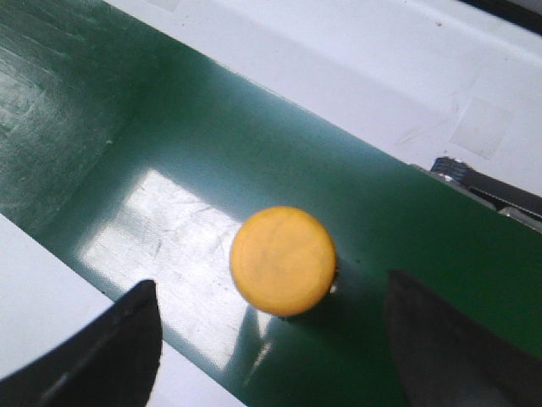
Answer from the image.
Operator: Estimate the distance from the camera to the yellow button. Roughly is fine.
Robot: approximately 6in
Operator: Does the yellow button have a width larger than 3.2in?
Robot: no
